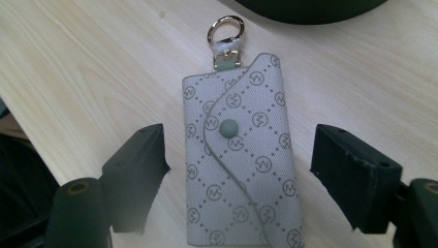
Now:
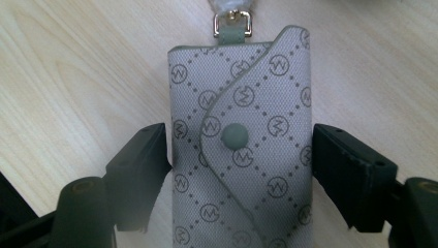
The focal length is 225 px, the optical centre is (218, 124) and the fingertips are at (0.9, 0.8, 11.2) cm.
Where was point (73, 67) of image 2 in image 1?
[116, 100]
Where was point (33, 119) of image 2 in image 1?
[85, 139]
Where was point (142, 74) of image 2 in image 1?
[164, 101]
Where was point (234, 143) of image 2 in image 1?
[228, 132]
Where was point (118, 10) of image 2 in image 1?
[149, 60]
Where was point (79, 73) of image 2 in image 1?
[120, 104]
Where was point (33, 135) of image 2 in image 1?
[84, 152]
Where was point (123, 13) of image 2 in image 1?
[152, 61]
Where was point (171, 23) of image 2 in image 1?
[185, 64]
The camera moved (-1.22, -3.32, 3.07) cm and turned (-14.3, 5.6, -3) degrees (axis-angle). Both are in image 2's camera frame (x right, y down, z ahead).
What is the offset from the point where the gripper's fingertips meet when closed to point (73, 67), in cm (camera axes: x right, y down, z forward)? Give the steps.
In image 1: (116, 100)
Lens distortion: small
Without the rotation = (116, 100) rotated by (14.3, -5.6, 3) degrees = (83, 31)
Disparity in y = 31 - 67 = -36 px
Pixels from centre = 31 - 124 = -93 px
Depth = (focal length * move down - pixels from centre * move ahead) / disparity = (225 * (-3.32) - (-93) * 3.07) / (-36) = (-747 - (-285.51)) / (-36) = -461.49 / (-36) = 12.8 cm
Right of the camera = (x - centre x) * depth / focal length = (73 - 218) * 12.8 / 225 = -8.2 cm
Down from the camera = (y - centre y) * depth / focal length = (67 - 124) * 12.8 / 225 = -3.2 cm
Offset = (right, down, depth) - fingertips = (-8.2, -3.2, 12.8) - (0.9, 0.8, 11.2) = (-9.1, -4.0, 1.6) cm
Between the fingers? no
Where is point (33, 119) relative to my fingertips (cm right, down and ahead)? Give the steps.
In image 1: (85, 139)
Lens distortion: small
Without the rotation = (85, 139) rotated by (14.3, -5.6, 3) degrees = (51, 73)
Disparity in y = 73 - 119 = -46 px
Pixels from centre = 73 - 124 = -51 px
Depth = (focal length * move down - pixels from centre * move ahead) / disparity = (225 * (-3.32) - (-51) * 3.07) / (-46) = (-747 - (-156.57)) / (-46) = -590.43 / (-46) = 12.8 cm
Right of the camera = (x - centre x) * depth / focal length = (33 - 218) * 12.8 / 225 = -10.5 cm
Down from the camera = (y - centre y) * depth / focal length = (119 - 124) * 12.8 / 225 = -0.3 cm
Offset = (right, down, depth) - fingertips = (-10.5, -0.3, 12.8) - (0.9, 0.8, 11.2) = (-11.4, -1.1, 1.6) cm
Between the fingers? no
